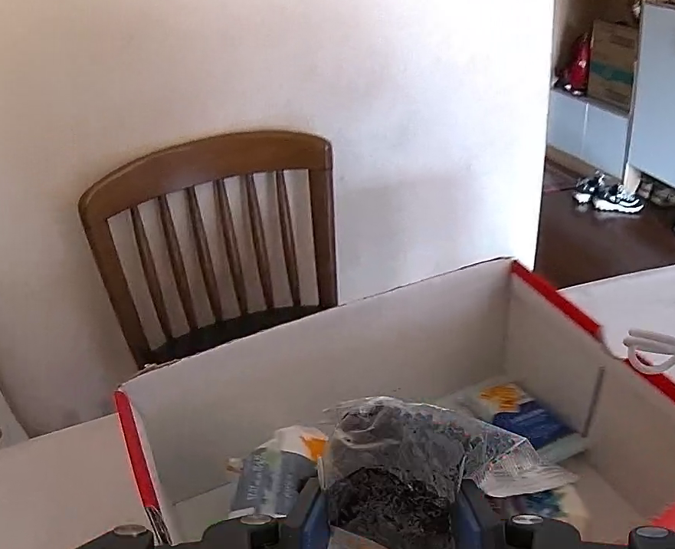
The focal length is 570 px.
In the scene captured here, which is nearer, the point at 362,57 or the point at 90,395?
the point at 362,57

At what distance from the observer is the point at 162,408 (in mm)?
323

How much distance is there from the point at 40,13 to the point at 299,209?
0.60 m

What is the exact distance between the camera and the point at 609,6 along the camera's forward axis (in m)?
2.42

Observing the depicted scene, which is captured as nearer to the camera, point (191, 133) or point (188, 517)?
point (188, 517)

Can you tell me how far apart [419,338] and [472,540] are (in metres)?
0.29

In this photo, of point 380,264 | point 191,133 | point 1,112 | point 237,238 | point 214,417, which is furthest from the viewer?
point 380,264

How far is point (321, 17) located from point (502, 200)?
0.61 metres

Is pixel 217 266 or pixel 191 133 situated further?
pixel 217 266

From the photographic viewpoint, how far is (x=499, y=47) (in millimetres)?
1109

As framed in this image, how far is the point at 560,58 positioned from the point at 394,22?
2092 millimetres

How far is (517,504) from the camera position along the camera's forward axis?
28.4 centimetres

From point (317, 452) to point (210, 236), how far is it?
31.30 inches

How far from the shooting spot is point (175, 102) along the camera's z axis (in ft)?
3.09

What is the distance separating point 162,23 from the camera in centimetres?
86.7

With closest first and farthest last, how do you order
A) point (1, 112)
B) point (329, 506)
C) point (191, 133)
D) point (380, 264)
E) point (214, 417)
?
point (329, 506)
point (214, 417)
point (1, 112)
point (191, 133)
point (380, 264)

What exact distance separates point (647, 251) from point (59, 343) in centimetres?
216.2

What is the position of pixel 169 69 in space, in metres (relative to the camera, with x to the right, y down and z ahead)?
(-0.288, -0.354, 0.909)

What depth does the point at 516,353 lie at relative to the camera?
16.34 inches

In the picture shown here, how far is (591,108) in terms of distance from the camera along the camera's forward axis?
2573mm

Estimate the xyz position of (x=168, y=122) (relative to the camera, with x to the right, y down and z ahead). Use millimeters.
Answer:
(-296, -270, 951)

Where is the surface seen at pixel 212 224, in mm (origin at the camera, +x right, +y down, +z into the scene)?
(-233, -97, 1054)

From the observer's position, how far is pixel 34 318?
1003mm
